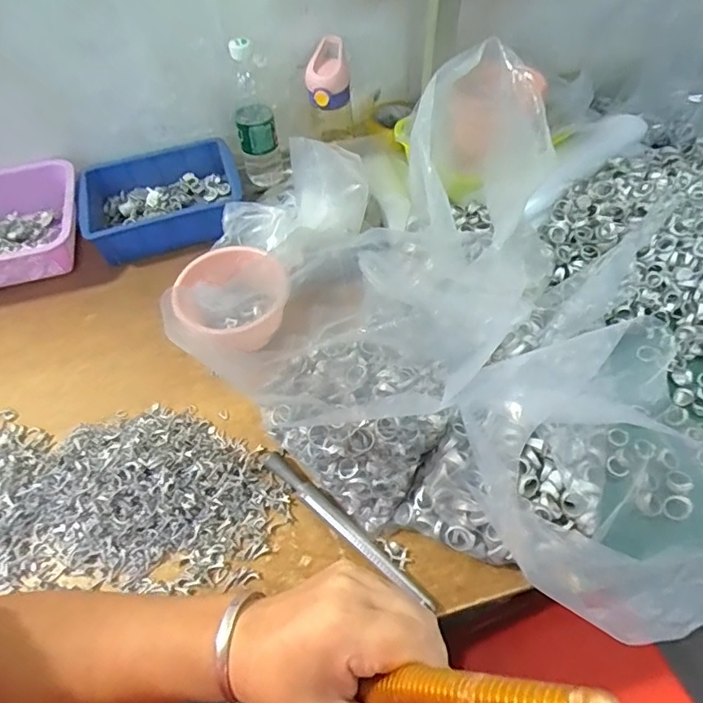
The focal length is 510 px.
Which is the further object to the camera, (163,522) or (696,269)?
(696,269)

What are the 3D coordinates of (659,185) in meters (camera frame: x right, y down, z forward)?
(0.450, -0.242, 0.750)

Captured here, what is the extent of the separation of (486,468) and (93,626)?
0.38 meters

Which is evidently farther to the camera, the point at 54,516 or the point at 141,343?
the point at 141,343

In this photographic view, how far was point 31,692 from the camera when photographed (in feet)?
0.82

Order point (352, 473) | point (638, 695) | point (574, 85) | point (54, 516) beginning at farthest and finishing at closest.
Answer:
point (574, 85) → point (638, 695) → point (54, 516) → point (352, 473)

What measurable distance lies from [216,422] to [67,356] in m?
0.29

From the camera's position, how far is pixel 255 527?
0.59 m

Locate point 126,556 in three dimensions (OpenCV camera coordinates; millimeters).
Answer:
(-251, 229, 572)

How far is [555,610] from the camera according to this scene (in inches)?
29.29

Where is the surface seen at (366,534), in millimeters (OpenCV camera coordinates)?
(17, 205, 574)

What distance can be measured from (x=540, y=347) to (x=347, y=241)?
0.31 metres

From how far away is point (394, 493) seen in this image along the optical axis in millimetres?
562

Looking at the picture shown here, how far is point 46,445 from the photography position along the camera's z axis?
2.229 feet

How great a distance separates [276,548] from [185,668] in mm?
317

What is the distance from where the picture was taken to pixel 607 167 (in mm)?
803

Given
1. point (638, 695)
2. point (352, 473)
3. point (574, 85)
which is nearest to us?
point (352, 473)

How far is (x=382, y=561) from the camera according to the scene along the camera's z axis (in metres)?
0.54

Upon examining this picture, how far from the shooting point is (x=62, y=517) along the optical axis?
608 millimetres

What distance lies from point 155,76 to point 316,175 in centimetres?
33.6

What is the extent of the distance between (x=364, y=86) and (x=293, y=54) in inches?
5.27

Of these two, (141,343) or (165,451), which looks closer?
(165,451)

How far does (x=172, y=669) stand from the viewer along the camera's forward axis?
264 millimetres
